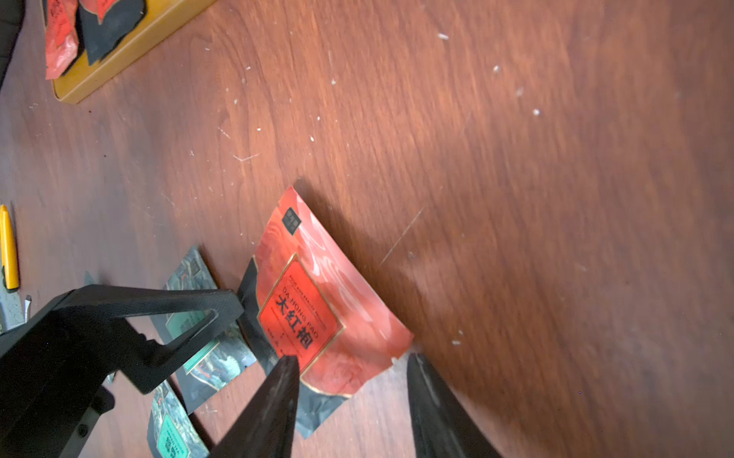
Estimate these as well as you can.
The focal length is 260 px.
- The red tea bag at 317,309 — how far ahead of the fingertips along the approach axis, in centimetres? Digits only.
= 2.1
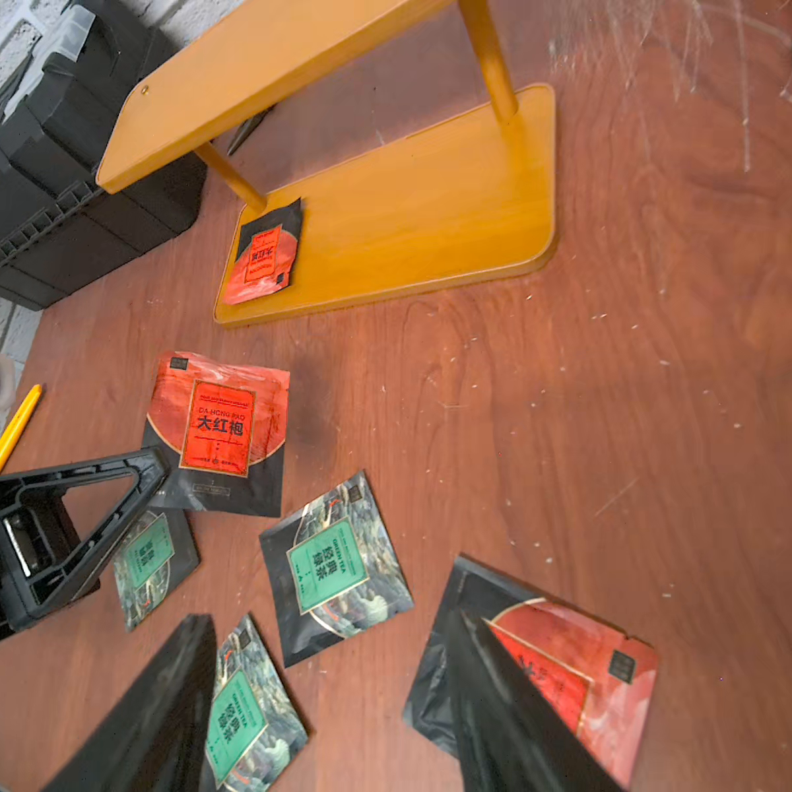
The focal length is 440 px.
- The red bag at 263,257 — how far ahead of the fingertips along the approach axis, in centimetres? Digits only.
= 35.4
